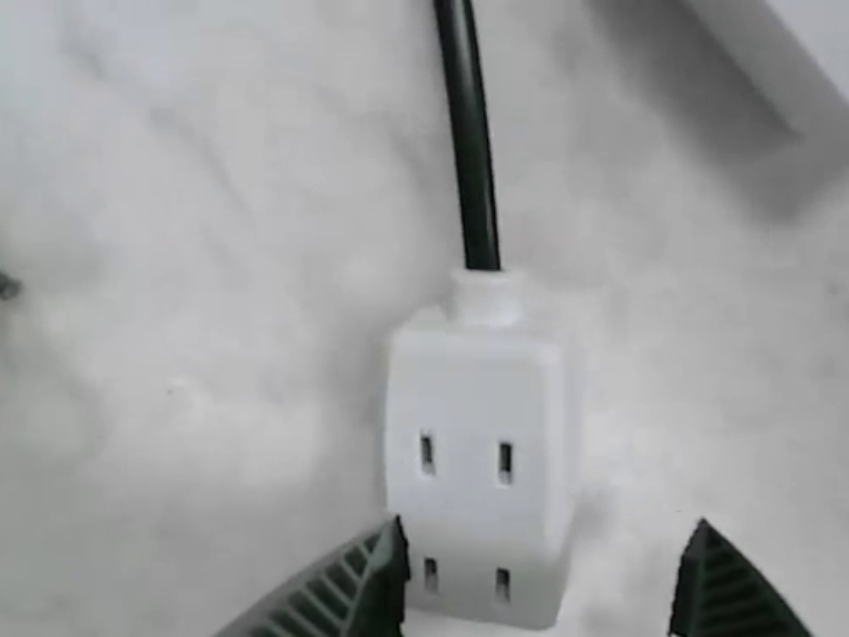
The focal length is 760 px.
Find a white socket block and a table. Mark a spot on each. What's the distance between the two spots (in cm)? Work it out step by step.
White socket block: pixel (477, 440), depth: about 10.9 cm
Table: pixel (110, 438), depth: about 12.2 cm
Difference across the image: about 5.7 cm
Depth difference = 12.2 - 10.9 = 1.3 cm
Straight-line distance = sqrt(difference across the image^2 + depth difference^2) = sqrt(5.7^2 + 1.3^2) = 5.8 cm
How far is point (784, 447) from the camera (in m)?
0.121
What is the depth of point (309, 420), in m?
0.119
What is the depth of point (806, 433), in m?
0.120
